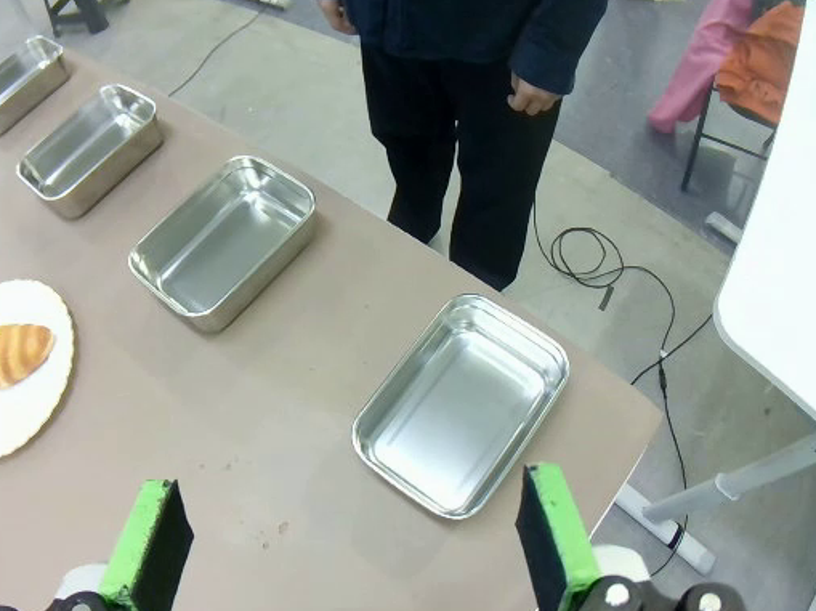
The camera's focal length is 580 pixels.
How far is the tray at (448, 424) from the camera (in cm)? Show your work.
True size ≈ 13.7 cm
Opposite edges: (401, 361), (522, 448)
Size in the image = √((522 − 401)² + (448 − 361)²) = 149 px
Depth = focal length × true size / size in the image = 580 × 13.7 / 149 = 53.3 cm
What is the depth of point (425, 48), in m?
0.767
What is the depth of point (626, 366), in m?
1.458
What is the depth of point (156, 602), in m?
0.112
